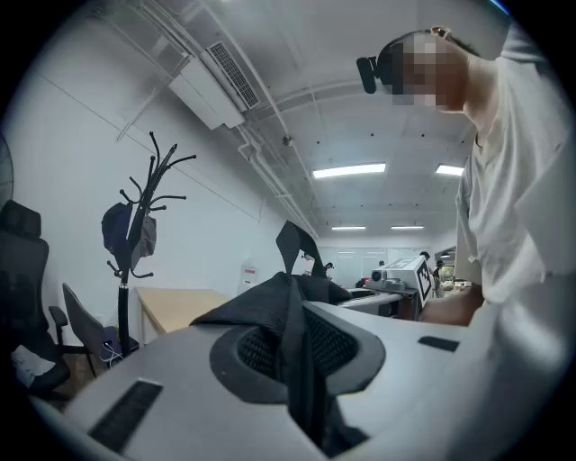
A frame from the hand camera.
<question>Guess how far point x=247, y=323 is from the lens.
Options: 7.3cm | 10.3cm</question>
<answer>7.3cm</answer>
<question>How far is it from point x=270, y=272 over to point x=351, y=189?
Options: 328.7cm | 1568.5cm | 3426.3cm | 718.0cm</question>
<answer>328.7cm</answer>
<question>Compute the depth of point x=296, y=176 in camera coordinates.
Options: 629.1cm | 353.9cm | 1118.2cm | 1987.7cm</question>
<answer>353.9cm</answer>
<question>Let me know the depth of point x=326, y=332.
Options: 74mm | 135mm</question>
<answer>74mm</answer>
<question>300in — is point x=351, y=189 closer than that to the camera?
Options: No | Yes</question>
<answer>Yes</answer>
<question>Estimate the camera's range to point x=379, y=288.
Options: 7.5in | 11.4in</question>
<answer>7.5in</answer>
